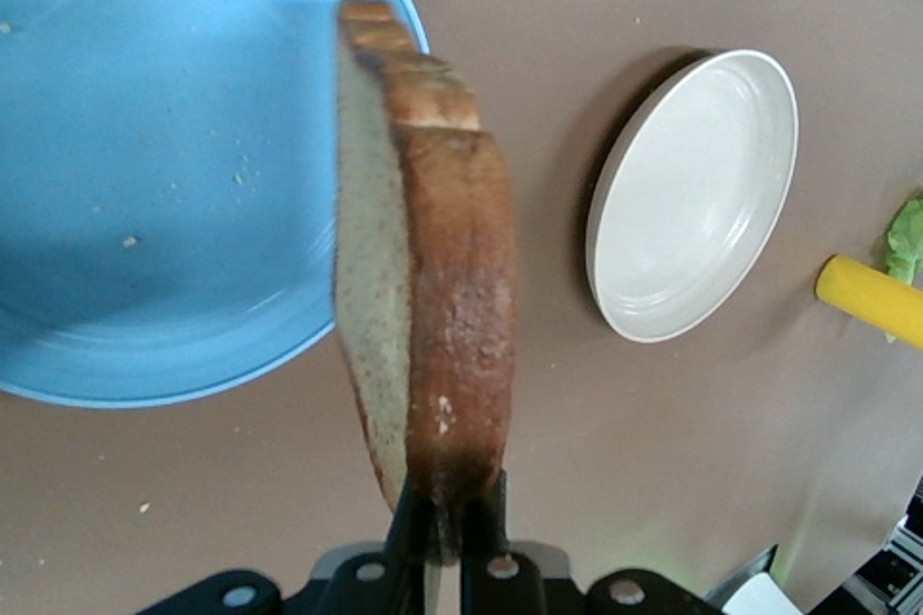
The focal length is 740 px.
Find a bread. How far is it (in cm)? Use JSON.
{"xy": [424, 202], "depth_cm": 12.2}
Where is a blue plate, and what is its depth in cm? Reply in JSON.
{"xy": [108, 10], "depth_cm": 24.2}
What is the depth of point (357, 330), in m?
0.174
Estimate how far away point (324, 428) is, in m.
0.380
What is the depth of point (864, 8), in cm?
56.4
